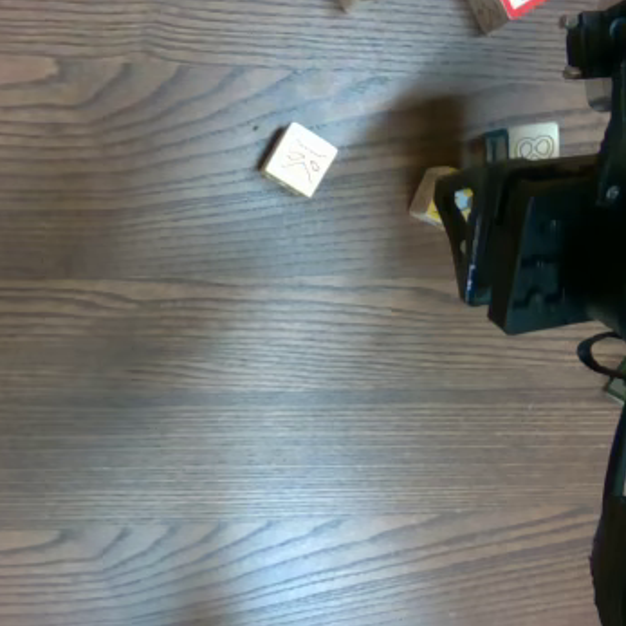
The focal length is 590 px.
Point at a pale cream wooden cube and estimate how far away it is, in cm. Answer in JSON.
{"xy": [298, 163], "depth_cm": 31.5}
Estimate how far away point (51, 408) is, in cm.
35.6
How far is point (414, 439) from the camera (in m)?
0.391
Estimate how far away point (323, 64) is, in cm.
33.5
